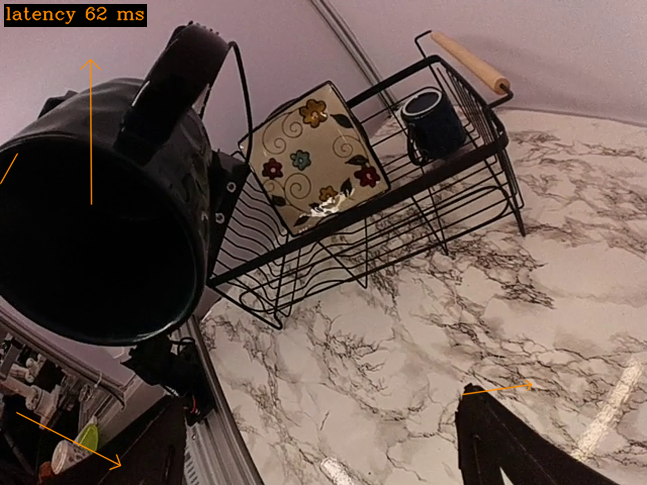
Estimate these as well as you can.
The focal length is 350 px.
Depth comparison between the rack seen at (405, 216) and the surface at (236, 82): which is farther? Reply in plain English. The more distant is the surface at (236, 82).
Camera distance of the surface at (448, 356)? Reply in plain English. Estimated at 0.347 m.
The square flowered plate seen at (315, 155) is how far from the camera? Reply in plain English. I'd estimate 0.594 m.
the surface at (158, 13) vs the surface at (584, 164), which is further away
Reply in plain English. the surface at (158, 13)
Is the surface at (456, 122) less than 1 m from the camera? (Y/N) Y
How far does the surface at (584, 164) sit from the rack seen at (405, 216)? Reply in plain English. Around 0.286 m, point to point.
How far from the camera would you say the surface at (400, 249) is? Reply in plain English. 0.499 m, roughly.
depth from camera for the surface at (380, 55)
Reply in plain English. The camera is 0.734 m from the surface at (380, 55).
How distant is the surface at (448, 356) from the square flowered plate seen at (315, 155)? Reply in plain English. approx 0.396 m
